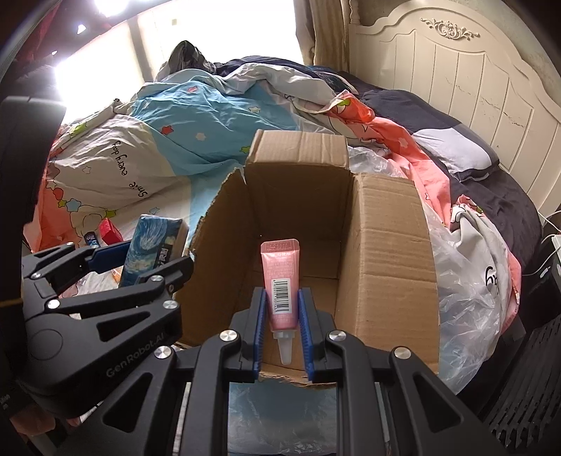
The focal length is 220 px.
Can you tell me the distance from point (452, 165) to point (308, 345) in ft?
2.36

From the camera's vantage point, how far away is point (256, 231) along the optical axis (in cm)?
39.1

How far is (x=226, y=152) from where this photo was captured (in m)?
0.53

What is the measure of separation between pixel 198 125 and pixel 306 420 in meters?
0.62

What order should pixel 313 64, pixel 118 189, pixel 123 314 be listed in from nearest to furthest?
pixel 123 314 → pixel 118 189 → pixel 313 64

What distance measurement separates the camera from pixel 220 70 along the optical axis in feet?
1.92

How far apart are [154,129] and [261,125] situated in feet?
0.94

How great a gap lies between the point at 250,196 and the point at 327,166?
0.429 ft

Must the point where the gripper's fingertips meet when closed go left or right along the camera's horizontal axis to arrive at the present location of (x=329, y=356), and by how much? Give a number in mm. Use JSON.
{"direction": "right", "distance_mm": 17}

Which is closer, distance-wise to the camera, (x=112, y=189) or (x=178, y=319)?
(x=178, y=319)

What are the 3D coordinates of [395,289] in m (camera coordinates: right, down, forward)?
(0.098, 0.042, 0.163)

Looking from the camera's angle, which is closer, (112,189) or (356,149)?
(356,149)

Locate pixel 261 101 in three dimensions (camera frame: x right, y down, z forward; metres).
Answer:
(-0.057, -0.399, 0.526)

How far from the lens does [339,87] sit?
0.79m

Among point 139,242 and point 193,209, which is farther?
point 193,209

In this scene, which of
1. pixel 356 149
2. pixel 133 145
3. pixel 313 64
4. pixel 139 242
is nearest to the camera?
pixel 139 242

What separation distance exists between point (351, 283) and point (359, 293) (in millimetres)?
40

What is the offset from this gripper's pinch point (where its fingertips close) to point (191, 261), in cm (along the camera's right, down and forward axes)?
(-6.7, -2.1, 2.0)

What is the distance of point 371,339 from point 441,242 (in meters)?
0.22

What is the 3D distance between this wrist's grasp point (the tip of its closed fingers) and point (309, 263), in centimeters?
23.8

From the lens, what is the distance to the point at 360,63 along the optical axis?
39.28 inches

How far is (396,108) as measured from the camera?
65.0 centimetres

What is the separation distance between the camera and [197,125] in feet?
1.53

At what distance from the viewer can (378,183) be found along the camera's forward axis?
241mm

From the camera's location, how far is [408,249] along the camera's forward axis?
0.18m

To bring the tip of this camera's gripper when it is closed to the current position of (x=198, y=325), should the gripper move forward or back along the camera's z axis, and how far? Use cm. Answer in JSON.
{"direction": "forward", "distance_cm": 9.6}

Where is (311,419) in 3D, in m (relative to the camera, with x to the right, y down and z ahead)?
(0.036, 0.213, 0.190)
